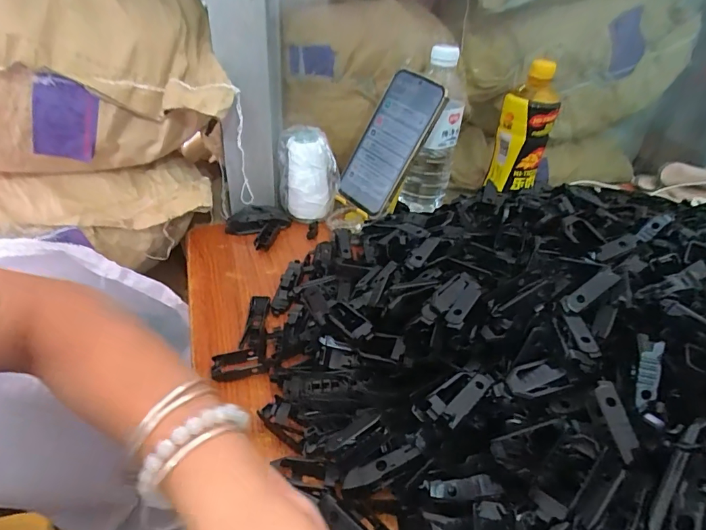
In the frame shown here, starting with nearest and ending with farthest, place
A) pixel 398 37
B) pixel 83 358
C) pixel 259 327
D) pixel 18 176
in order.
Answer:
pixel 83 358 < pixel 259 327 < pixel 18 176 < pixel 398 37

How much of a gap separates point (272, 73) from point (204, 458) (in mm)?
442

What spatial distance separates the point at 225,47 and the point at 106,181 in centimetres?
21.9

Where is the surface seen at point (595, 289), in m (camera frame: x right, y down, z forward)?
(0.165, 0.016, 0.300)

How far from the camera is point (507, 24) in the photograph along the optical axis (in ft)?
2.116

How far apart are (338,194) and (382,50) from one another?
0.211 meters

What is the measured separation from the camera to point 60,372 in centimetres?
24.4

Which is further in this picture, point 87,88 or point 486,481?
point 87,88

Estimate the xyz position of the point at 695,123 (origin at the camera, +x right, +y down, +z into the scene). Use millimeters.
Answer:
(742, -306, 957)

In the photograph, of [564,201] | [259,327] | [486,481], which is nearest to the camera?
[486,481]

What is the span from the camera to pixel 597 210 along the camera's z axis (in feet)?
1.235

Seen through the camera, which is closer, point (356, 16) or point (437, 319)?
point (437, 319)

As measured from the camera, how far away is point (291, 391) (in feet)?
1.147

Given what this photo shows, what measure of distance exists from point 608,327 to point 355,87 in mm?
450

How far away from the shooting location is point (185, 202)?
526 millimetres

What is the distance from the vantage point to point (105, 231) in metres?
0.541

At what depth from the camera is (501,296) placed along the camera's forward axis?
1.061 ft

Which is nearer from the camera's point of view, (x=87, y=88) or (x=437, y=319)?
(x=437, y=319)

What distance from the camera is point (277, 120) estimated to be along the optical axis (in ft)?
1.763

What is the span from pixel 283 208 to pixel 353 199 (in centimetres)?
9.8

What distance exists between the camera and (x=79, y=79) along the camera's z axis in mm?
425

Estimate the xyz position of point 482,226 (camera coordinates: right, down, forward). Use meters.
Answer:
(0.111, -0.033, 0.378)

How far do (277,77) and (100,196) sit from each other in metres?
0.258
